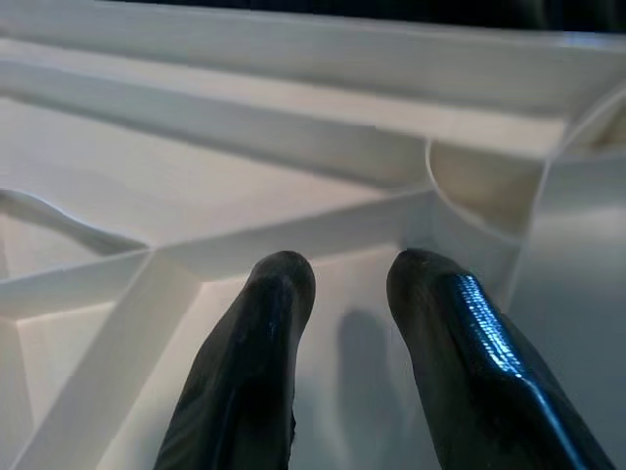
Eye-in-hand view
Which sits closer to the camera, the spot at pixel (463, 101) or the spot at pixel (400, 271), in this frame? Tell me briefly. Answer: The spot at pixel (400, 271), it seems.
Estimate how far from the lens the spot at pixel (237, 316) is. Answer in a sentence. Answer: It's about 70 millimetres away.
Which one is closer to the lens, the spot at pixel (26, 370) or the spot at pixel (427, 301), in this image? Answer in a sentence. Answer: That's the spot at pixel (427, 301).
